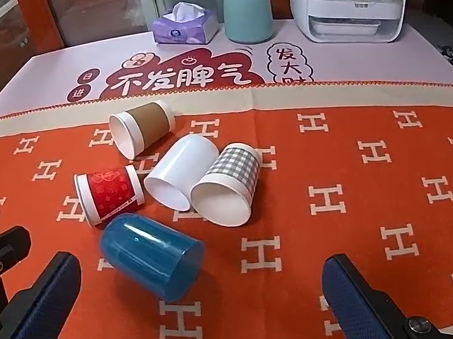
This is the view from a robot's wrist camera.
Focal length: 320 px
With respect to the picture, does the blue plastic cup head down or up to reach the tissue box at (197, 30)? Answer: up
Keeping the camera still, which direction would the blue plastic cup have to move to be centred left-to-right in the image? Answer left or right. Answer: right
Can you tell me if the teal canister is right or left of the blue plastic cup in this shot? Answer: right
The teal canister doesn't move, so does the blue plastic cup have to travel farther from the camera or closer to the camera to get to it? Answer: farther
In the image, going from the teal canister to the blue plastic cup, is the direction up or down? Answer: down
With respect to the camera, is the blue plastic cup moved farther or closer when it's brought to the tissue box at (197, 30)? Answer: farther
